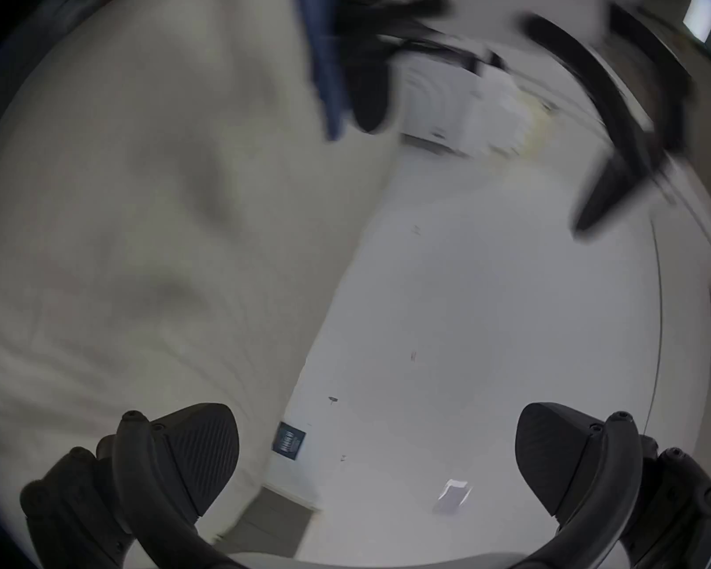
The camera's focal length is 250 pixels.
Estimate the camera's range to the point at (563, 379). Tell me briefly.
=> The camera sees the point at (563, 379) at a depth of 1.071m.
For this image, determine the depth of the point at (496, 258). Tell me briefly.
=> Measured from the camera, the point at (496, 258) is 1.307m away.
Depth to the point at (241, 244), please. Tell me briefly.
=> Relative to the camera, the point at (241, 244) sits at a depth of 0.398m.
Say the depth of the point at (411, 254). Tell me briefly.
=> The depth of the point at (411, 254) is 1.321m.
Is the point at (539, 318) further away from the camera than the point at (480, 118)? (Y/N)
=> Y.
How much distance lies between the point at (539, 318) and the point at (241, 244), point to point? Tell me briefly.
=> The Euclidean distance from the point at (539, 318) to the point at (241, 244) measures 1.521m.
